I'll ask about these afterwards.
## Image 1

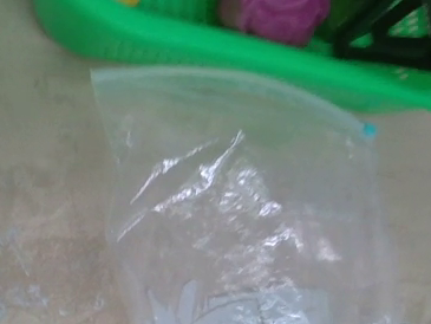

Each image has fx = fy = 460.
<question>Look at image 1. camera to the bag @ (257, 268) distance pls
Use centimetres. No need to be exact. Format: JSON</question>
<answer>{"answer_cm": 32}</answer>
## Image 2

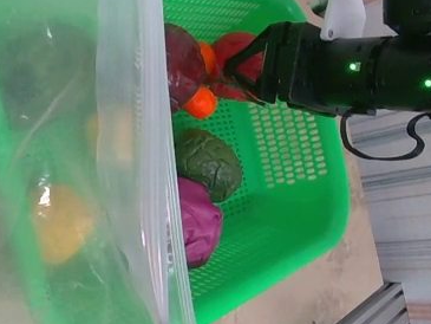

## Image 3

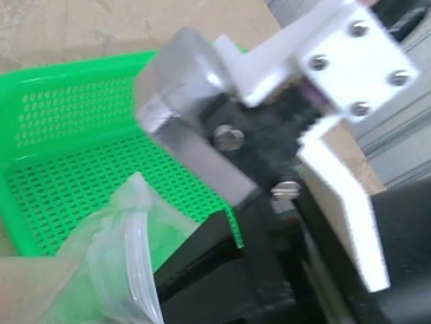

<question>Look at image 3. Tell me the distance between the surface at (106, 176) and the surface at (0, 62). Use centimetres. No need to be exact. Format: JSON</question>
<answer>{"answer_cm": 17}</answer>
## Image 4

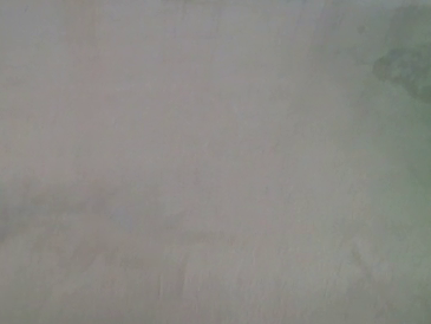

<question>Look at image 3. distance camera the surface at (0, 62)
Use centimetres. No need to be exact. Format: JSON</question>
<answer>{"answer_cm": 48}</answer>
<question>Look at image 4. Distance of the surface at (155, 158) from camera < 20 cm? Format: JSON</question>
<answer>{"answer": false}</answer>
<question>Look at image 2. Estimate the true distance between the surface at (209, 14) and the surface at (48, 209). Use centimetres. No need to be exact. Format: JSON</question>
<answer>{"answer_cm": 24}</answer>
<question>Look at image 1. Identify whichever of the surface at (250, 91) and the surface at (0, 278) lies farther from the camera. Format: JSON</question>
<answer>{"answer": "surface at (250, 91)"}</answer>
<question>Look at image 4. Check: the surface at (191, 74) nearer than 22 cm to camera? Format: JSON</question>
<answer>{"answer": false}</answer>
